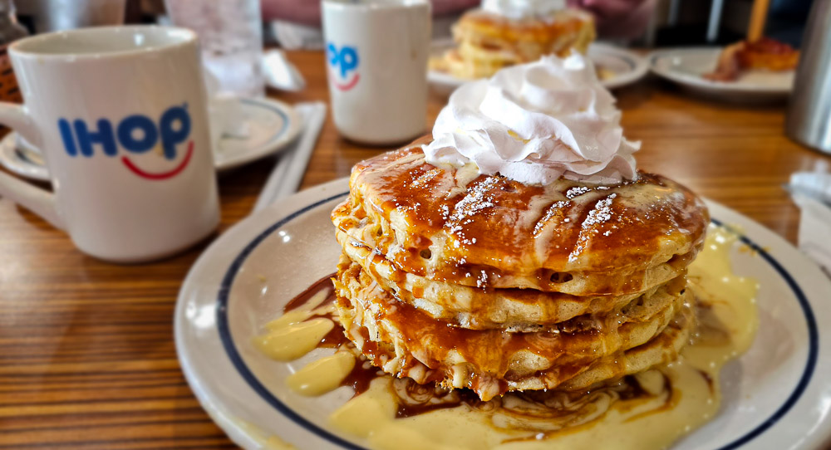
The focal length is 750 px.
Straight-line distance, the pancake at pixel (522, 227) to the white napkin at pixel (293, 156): 25.9 cm.
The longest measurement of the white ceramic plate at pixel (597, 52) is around 20.3 cm.
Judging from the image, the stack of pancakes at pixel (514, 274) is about 12.6 cm long.
